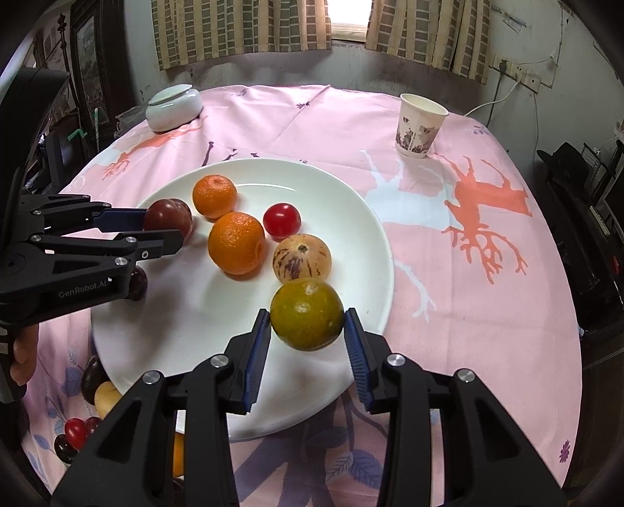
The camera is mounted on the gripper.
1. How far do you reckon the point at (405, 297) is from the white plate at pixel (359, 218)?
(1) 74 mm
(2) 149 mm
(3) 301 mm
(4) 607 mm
1
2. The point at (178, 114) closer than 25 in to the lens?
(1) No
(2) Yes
2
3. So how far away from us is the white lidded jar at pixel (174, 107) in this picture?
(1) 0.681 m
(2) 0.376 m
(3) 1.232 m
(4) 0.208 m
2
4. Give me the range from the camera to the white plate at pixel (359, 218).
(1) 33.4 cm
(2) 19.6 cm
2
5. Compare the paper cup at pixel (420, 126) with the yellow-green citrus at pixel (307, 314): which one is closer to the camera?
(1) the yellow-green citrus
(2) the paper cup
1
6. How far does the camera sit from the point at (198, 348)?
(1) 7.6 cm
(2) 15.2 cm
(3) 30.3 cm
2
